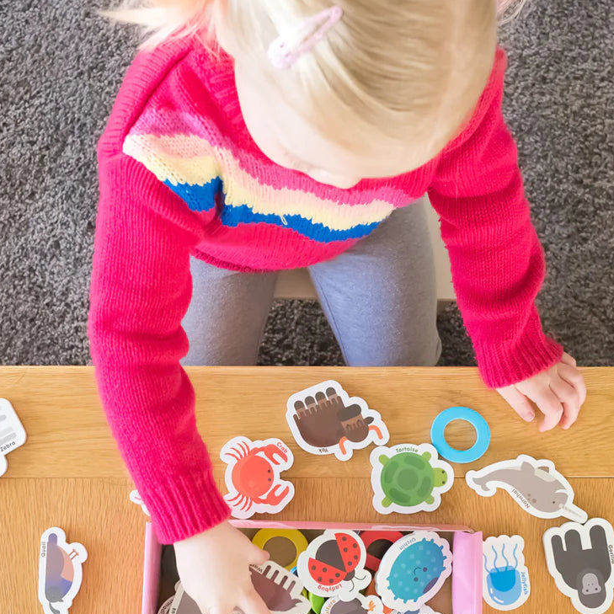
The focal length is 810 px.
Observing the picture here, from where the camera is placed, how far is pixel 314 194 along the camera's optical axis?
0.65 m

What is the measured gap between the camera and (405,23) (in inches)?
17.2

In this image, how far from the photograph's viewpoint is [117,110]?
25.0 inches

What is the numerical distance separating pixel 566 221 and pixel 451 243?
1.64 feet

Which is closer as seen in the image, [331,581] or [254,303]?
[331,581]

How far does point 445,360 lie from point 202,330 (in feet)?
1.41

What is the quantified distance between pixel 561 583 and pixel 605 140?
80 cm

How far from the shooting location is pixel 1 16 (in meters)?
1.25

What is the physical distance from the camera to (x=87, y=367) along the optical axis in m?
0.66

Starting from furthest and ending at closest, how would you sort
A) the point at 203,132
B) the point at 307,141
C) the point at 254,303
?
the point at 254,303
the point at 203,132
the point at 307,141

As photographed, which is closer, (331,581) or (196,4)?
(196,4)

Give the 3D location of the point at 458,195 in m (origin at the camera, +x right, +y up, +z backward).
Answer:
(0.14, 0.10, -0.73)

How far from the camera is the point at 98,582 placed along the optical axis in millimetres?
626

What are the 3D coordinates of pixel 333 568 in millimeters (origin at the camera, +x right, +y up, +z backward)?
(20, -204, -626)

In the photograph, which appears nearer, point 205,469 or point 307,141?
point 307,141

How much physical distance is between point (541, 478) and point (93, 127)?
86 cm

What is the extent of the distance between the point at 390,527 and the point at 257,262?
0.30 meters

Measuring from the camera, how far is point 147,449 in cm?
60

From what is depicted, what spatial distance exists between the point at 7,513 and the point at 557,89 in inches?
38.8

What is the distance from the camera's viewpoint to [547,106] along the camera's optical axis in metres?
1.23

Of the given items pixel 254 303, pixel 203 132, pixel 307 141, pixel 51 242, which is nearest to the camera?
pixel 307 141

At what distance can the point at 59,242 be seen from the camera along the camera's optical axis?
118 cm

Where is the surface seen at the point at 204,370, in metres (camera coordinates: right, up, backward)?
(-0.08, -0.05, -0.66)
